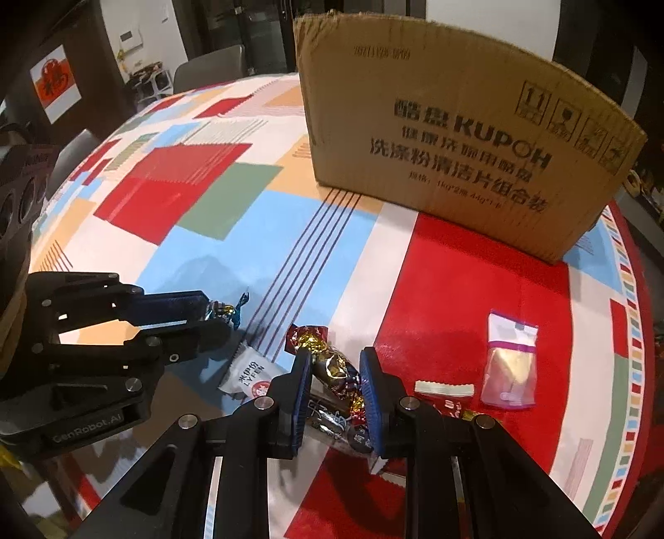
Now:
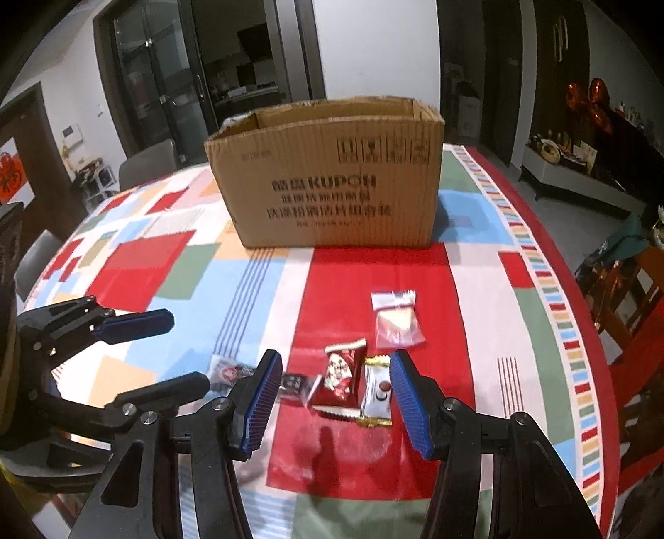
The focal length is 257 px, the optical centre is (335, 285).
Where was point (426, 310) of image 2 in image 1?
[541, 357]
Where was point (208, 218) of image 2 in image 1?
[271, 133]
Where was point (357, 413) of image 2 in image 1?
hidden
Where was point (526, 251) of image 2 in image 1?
[629, 308]
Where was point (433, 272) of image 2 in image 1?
[555, 303]
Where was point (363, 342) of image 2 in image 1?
[471, 391]
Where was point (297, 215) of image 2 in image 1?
[416, 162]
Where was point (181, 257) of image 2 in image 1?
[224, 176]
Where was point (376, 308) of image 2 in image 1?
[493, 338]
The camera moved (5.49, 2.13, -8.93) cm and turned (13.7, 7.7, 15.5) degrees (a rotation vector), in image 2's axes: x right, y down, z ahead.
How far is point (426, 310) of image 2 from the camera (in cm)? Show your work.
Match in image 1: (541, 357)
Lens distortion: too large to triangulate
Depth by eye ≈ 23.0 cm
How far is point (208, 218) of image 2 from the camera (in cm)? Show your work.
Match in image 1: (271, 133)
Lens distortion: too large to triangulate
Depth by eye ≈ 39.5 cm
